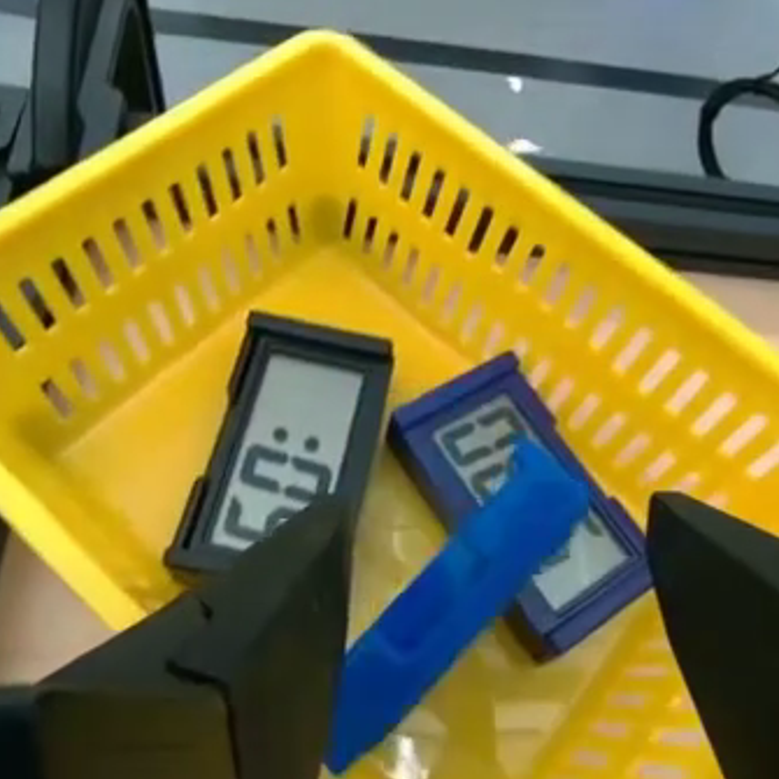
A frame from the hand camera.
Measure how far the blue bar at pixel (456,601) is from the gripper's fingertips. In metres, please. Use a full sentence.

Measured from the fingertips, the blue bar at pixel (456,601) is 0.022 metres away.

